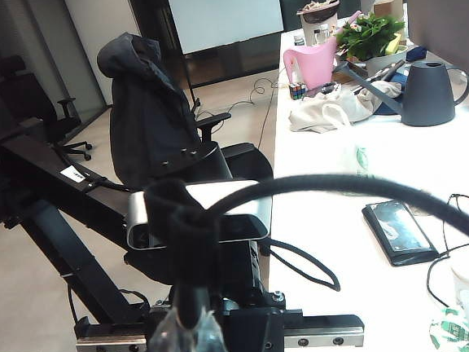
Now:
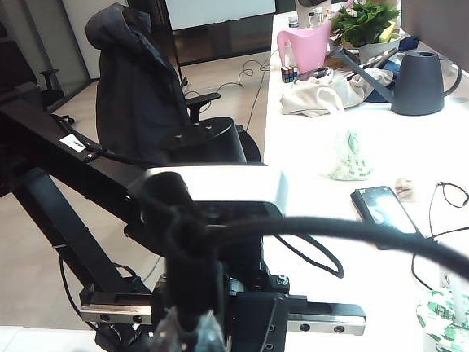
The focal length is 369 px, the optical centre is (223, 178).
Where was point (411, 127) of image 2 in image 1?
[422, 138]
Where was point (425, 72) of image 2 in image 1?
[432, 82]
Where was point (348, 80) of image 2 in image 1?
[355, 94]
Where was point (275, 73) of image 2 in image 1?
[283, 91]
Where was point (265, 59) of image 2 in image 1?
[275, 77]
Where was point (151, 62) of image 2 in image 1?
[160, 87]
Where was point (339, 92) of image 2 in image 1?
[346, 107]
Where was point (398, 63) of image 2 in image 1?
[406, 74]
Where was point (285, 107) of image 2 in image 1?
[293, 124]
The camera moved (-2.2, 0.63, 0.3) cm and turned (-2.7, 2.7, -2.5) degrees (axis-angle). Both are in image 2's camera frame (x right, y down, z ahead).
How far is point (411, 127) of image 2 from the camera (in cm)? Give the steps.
In image 1: (422, 138)
Lens distortion: small
Corrected for the turn = (422, 138) rotated by (2.7, -2.7, 2.5) degrees = (403, 130)
Disparity in x = 403 - 411 = -8 px, too small to triangulate
Estimated depth: about 106.8 cm
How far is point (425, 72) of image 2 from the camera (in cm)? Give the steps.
In image 1: (432, 82)
Lens distortion: small
Corrected for the turn = (432, 82) rotated by (2.7, -2.7, 2.5) degrees = (416, 75)
Disparity in x = 416 - 425 = -9 px, too small to triangulate
Estimated depth: about 106.7 cm
